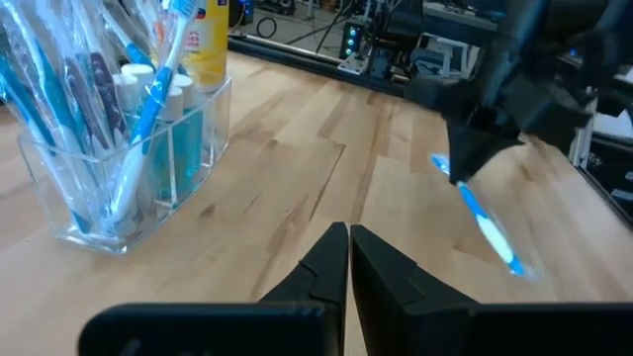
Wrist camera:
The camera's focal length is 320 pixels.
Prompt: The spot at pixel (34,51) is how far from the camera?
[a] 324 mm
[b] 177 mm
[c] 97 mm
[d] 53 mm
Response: b

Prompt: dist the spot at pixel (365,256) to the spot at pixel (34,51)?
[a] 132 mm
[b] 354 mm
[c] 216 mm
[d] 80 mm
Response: c

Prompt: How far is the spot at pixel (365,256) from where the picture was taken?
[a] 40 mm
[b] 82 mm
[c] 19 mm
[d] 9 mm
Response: b

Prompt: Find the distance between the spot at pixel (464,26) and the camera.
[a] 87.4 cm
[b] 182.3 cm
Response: a

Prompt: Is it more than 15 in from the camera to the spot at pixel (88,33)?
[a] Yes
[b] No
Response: b

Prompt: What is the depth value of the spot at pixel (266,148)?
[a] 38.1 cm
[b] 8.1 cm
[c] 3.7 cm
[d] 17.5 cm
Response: a

